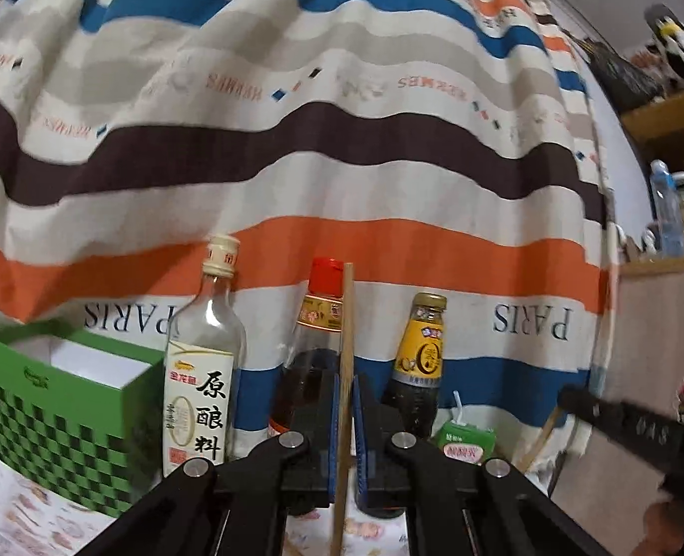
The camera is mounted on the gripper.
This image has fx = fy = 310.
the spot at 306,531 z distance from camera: 21 centimeters
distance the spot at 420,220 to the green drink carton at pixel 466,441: 25 centimeters
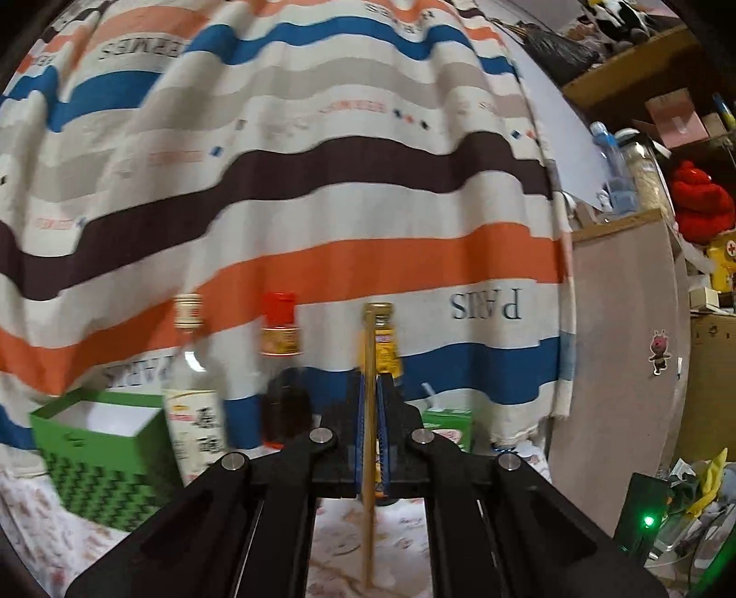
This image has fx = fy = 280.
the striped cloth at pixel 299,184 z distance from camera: 31 centimeters
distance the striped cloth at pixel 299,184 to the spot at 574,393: 47 centimeters
